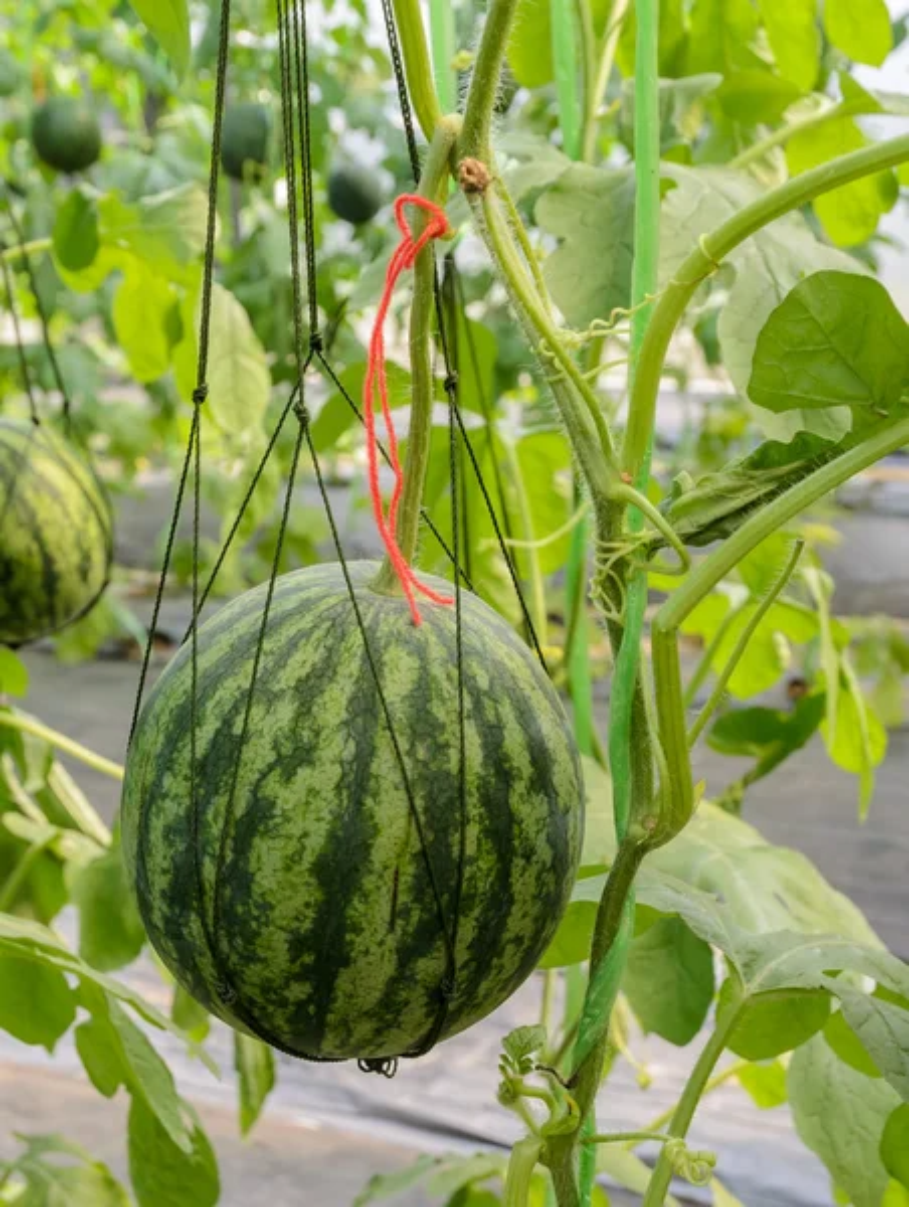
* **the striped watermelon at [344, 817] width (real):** 179 mm
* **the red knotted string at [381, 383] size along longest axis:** 168 mm
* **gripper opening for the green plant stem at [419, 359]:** 8 mm
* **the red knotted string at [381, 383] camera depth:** 988 mm
